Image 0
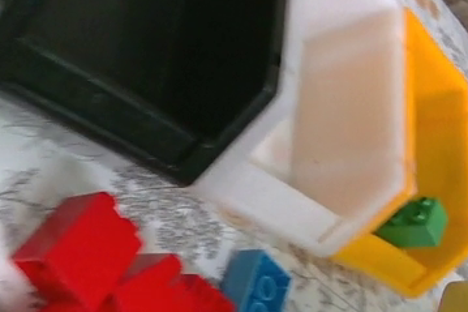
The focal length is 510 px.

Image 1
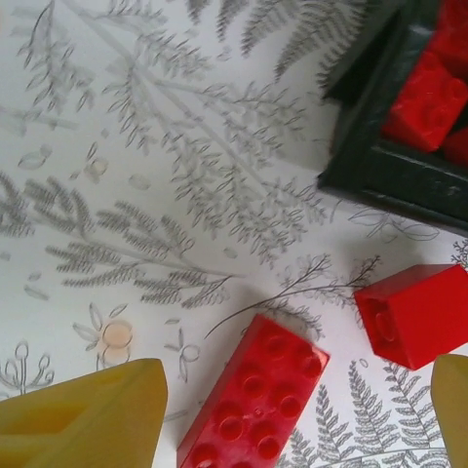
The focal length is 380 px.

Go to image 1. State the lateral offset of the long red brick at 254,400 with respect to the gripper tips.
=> 0.016 m to the left
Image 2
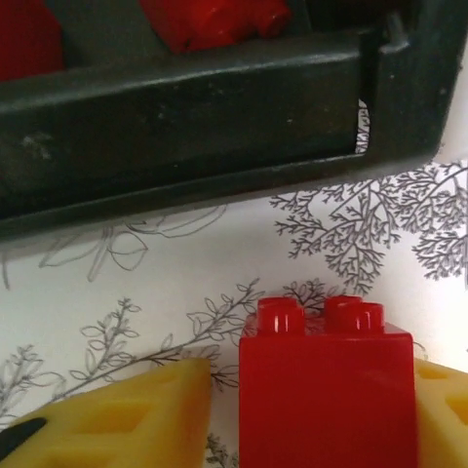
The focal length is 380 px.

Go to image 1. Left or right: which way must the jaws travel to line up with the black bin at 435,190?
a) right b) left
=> a
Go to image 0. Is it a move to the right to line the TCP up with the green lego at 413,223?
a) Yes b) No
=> a
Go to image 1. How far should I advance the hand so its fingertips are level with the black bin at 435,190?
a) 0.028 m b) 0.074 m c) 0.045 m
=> b
